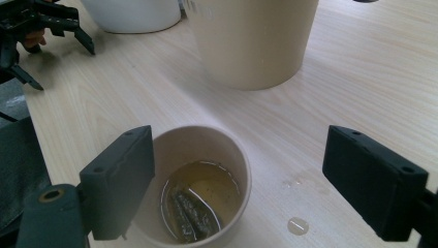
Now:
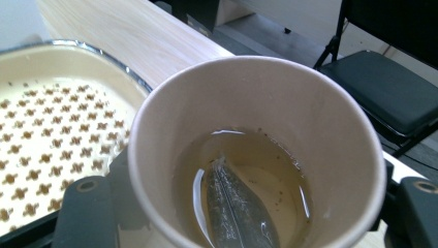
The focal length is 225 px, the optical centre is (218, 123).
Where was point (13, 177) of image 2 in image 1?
out of view
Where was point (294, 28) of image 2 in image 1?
out of view
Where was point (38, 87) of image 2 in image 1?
out of view
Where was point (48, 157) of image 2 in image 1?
out of view
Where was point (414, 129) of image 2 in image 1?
out of view
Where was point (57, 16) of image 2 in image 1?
out of view
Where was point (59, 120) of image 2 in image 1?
out of view
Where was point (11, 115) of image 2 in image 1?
out of view
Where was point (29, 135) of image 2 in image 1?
out of view
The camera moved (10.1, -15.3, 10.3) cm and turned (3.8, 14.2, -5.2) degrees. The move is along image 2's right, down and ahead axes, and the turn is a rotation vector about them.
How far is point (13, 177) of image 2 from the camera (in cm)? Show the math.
Same point in image 1: out of view, so can't triangulate
Depth ≈ 12.7 cm
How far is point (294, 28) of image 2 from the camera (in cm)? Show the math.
Same point in image 1: out of view, so can't triangulate
Depth ≈ 151.3 cm
